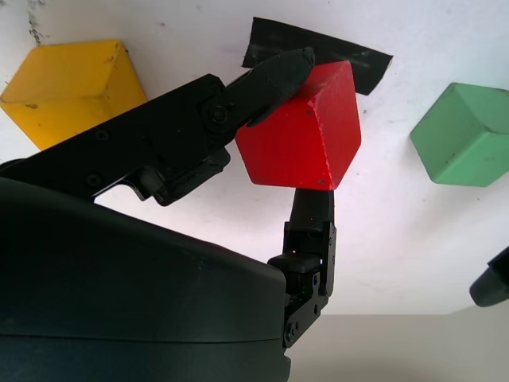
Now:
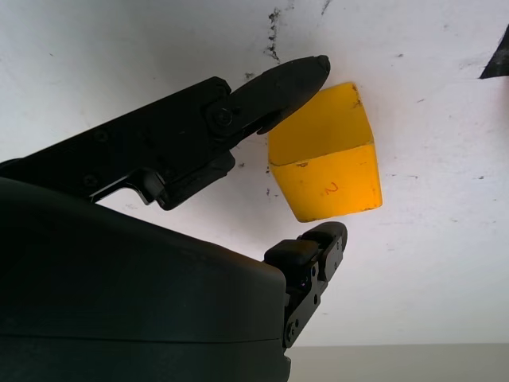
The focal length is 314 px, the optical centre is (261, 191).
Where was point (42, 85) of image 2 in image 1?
out of view
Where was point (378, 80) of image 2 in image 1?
[157, 51]
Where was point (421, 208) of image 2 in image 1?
[229, 188]
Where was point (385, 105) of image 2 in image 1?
[169, 78]
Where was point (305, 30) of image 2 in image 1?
out of view
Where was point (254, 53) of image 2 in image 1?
out of view
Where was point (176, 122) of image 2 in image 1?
on the gripper
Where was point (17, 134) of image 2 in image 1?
out of view
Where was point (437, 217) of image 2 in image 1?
[245, 199]
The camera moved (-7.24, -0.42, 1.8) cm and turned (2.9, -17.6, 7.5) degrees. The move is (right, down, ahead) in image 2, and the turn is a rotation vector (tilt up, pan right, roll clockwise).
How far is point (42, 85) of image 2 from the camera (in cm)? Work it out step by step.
Same point in image 1: out of view, so can't triangulate
Depth by eye ≈ 16.2 cm
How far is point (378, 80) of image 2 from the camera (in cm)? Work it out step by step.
Same point in image 1: (157, 51)
Lens distortion: small
With the camera's turn undone = (157, 51) rotated by (-2.9, 17.6, -7.5) degrees = (243, 85)
Disparity in x = 243 − 378 = -135 px
Pixels from centre = 243 − 261 = -18 px
Depth = (focal length × move right − pixels from centre × move ahead) / disparity = (314 × (-7.24) − (-18) × 1.8) / (-135) = (-2273.36 − (-32.4)) / (-135) = -2240.96 / (-135) = 16.6 cm
